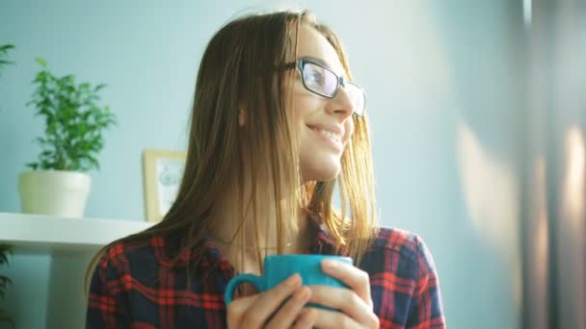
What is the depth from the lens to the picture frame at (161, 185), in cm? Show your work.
Edges: (157, 149), (157, 222)
Actual size across the line of sight: about 18.6 cm
Size in the image = 222 - 149 = 73 px
Focal length: about 600 px
Distance = focal length * actual size / size in the image = 600 * 18.6 / 73 = 152.9 cm
